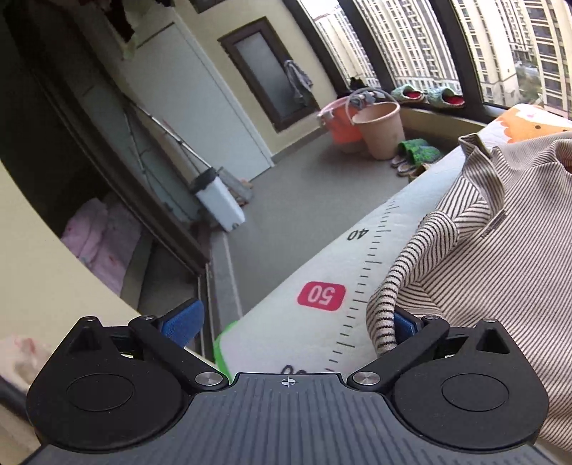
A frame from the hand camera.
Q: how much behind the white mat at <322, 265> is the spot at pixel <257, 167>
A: 6.1ft behind.
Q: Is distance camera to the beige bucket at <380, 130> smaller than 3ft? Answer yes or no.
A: no
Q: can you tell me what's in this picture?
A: a gripper with black jaws and blue tips is held over a striped garment on a white printed surface, with buckets and shoes by a window in the background.
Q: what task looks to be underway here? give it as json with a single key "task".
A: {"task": "handling or folding a striped garment"}
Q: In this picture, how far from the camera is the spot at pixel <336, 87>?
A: Estimated at 6.6ft.
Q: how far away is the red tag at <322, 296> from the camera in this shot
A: About 1.0ft.
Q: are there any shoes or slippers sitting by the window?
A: yes, there are some on the ledge by the window.
